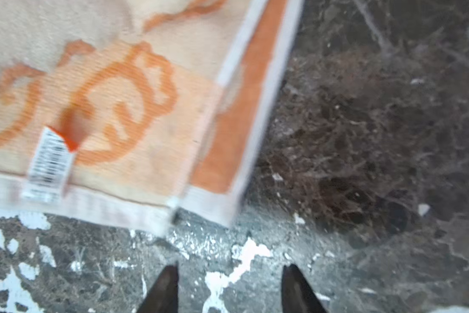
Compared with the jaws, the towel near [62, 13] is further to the left in the image.
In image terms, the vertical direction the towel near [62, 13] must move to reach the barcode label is down.
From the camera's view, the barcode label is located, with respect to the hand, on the left.
